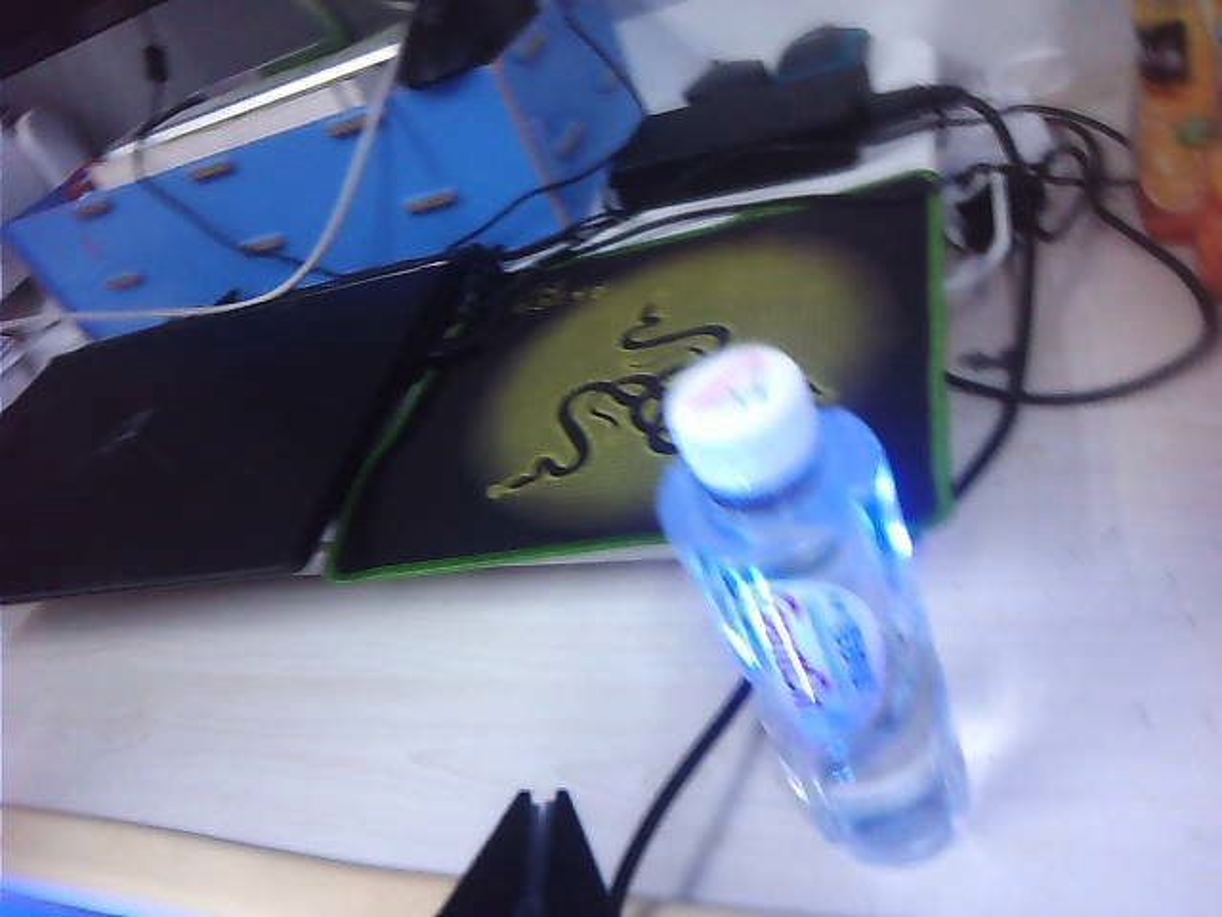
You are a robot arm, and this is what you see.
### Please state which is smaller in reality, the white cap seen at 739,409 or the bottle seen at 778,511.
The white cap.

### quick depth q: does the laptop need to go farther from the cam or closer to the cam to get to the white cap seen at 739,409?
Closer.

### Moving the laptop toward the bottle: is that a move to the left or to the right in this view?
Right.

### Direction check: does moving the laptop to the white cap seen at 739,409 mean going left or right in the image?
Right.

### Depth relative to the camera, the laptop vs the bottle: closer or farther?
Farther.

